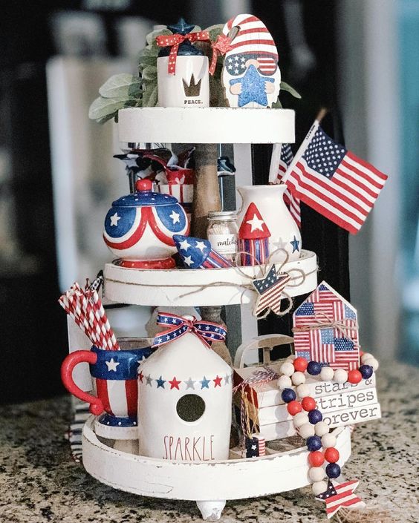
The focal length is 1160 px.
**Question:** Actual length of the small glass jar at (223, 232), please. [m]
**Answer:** 0.06 metres

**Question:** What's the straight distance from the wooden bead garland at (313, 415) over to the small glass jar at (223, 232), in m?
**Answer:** 0.25 metres

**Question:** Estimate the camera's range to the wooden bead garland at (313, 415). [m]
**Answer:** 1.39 metres

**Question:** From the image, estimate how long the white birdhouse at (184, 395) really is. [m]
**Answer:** 0.17 metres

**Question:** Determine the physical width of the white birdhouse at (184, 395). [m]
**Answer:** 0.11 metres

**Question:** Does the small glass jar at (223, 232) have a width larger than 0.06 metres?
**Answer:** no

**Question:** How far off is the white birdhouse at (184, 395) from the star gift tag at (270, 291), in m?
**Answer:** 0.16 metres

